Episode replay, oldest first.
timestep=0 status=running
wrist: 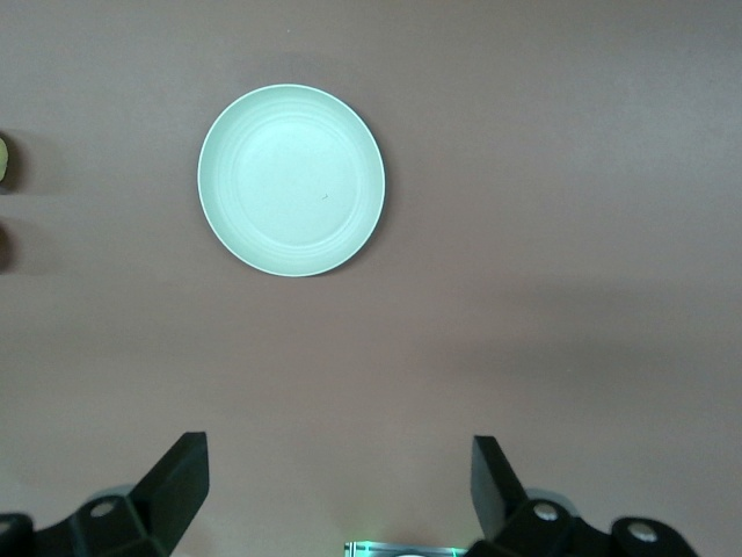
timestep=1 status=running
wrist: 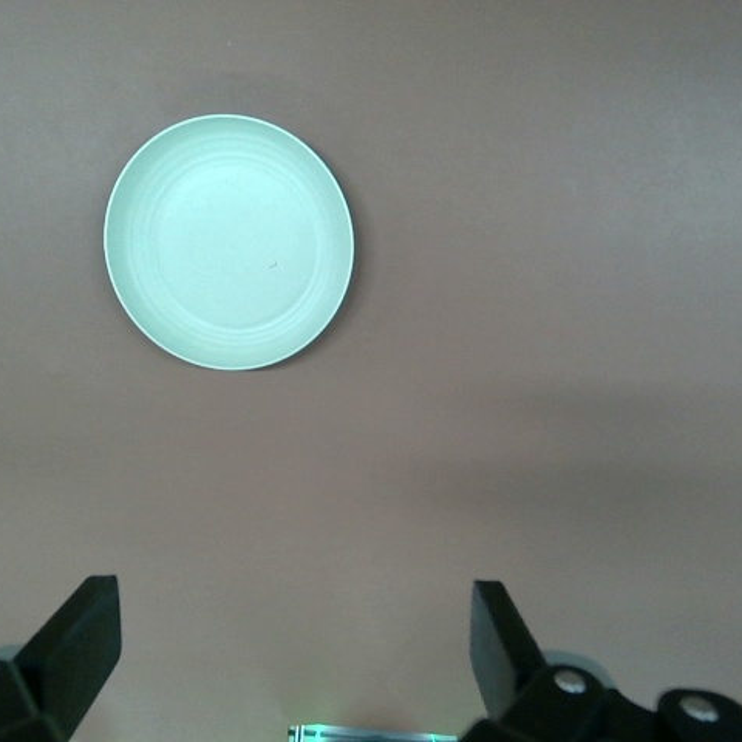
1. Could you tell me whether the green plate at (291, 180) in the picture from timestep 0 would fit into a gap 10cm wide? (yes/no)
no
